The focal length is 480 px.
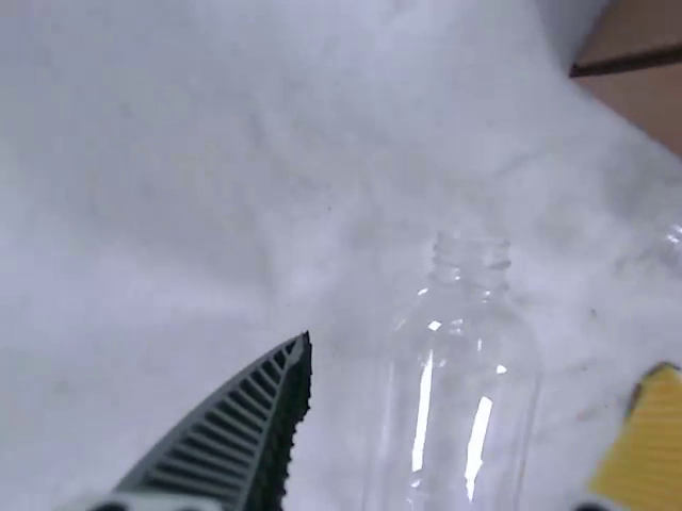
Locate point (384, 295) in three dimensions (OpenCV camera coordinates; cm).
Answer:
(1.3, 1.2, 14.8)

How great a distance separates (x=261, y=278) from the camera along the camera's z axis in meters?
0.14

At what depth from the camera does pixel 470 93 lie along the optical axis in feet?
0.45

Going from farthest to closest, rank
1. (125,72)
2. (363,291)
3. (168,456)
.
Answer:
1. (363,291)
2. (125,72)
3. (168,456)

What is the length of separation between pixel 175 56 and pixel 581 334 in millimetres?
150

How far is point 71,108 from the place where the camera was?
122 mm

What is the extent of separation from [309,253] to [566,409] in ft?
0.35

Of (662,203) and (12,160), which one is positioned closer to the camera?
(12,160)

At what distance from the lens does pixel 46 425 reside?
143 mm

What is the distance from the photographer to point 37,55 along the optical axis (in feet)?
0.39

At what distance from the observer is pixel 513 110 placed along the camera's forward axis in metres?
0.14

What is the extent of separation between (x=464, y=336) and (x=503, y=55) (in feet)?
0.28

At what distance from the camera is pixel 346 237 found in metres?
0.14

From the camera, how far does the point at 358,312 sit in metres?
0.15

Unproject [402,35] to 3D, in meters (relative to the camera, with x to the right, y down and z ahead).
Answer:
(0.016, -0.059, 0.129)

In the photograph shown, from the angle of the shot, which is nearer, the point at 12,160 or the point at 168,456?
the point at 168,456

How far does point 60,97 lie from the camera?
0.398 ft

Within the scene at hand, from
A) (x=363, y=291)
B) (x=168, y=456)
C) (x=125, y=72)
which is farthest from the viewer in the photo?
(x=363, y=291)

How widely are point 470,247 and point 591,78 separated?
56 mm

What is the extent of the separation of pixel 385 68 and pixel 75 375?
124mm

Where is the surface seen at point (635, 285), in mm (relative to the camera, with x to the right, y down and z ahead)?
(97, 10, 160)

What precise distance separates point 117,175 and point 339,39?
2.70 inches
